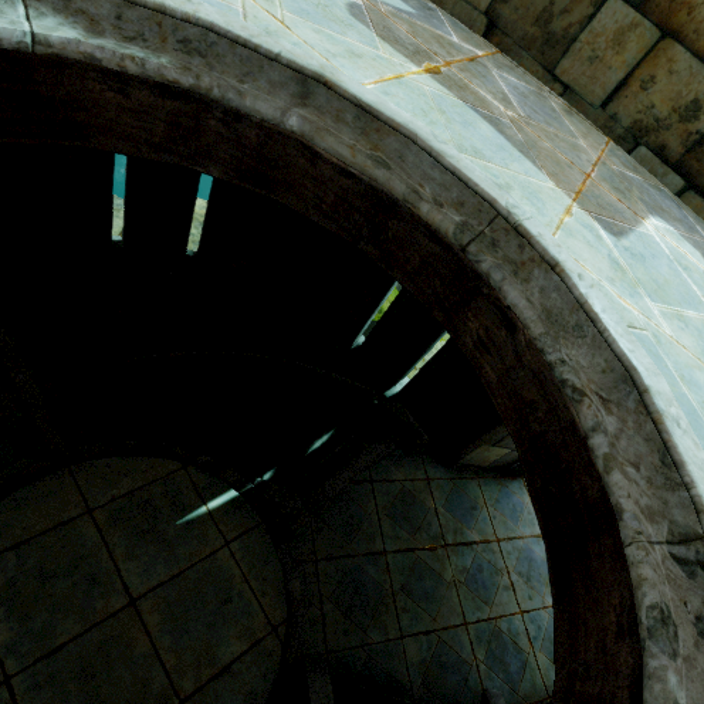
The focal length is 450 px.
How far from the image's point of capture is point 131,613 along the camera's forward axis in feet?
14.1

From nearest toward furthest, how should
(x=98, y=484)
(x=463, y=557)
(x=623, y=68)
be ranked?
(x=623, y=68)
(x=98, y=484)
(x=463, y=557)

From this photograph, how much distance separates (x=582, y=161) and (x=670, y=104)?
114 cm

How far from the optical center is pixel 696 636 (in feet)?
4.17

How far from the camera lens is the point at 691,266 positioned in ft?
9.58

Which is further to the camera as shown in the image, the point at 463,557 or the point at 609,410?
the point at 463,557

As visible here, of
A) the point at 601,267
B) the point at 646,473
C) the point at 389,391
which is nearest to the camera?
the point at 646,473

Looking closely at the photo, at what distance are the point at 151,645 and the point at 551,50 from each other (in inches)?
253

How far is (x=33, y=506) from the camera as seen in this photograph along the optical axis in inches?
177

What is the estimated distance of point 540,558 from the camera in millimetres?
6594

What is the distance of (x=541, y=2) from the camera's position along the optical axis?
12.4ft

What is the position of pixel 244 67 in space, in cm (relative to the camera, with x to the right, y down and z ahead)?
(-47, -125, 205)

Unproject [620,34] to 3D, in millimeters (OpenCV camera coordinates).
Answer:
(2128, -2496, 3622)

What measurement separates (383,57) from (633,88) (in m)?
2.37

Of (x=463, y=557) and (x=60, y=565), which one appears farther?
(x=463, y=557)

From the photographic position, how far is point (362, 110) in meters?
2.13

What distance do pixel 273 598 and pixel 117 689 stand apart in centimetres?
155

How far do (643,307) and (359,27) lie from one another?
2.33 m

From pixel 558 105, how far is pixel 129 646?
611 centimetres

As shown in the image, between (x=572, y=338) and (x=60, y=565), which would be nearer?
(x=572, y=338)

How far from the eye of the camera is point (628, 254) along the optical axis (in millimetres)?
2557

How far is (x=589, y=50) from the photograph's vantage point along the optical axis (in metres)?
3.77

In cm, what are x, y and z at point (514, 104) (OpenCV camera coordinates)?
(118, -178, 331)
